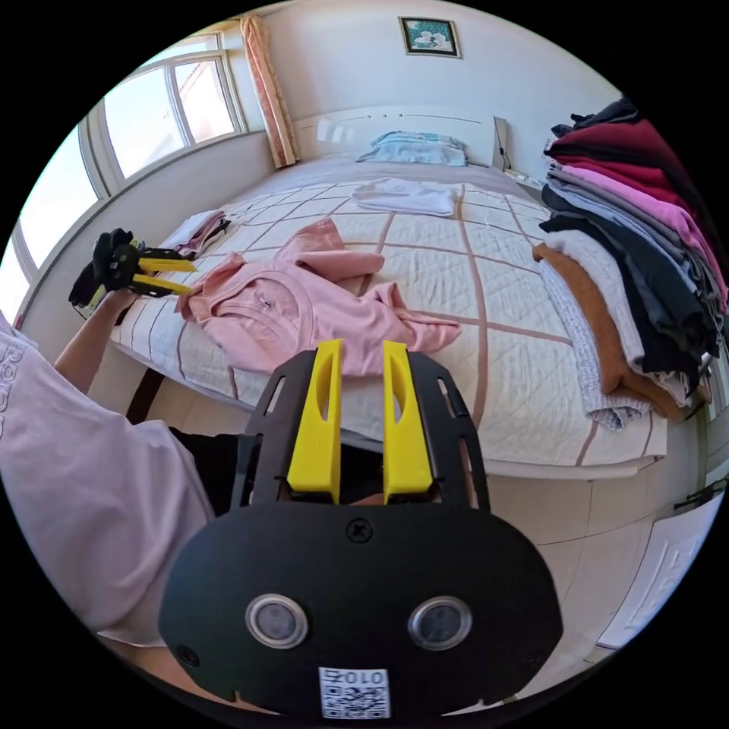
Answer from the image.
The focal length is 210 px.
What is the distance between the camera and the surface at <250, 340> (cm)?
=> 30.0 cm
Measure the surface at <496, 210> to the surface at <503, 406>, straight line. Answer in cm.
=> 75.5 cm
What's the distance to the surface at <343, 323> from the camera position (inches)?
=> 9.9 in
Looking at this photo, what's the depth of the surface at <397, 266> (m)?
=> 0.387 m
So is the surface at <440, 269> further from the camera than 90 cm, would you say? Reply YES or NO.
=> NO
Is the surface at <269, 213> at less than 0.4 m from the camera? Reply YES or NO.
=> NO
